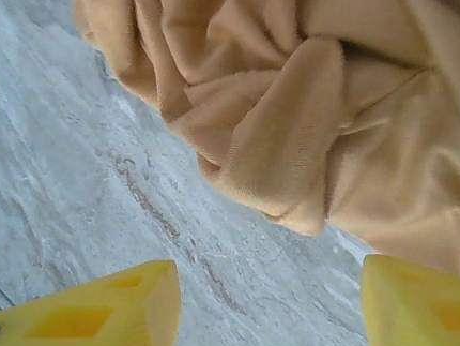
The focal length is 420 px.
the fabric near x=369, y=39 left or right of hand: Right
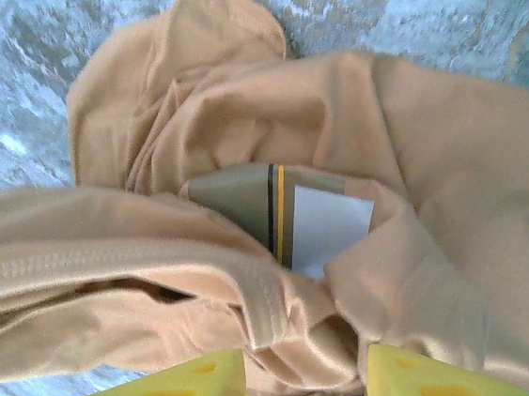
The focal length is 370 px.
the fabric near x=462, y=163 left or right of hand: Right
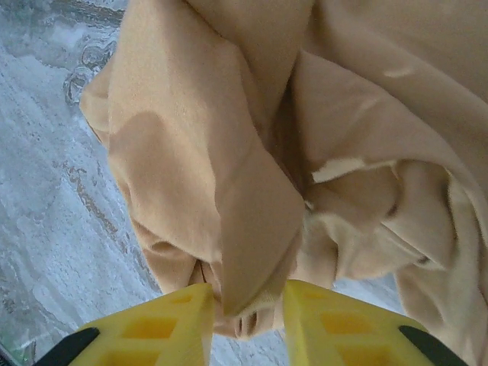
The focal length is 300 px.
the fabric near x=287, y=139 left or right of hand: Right
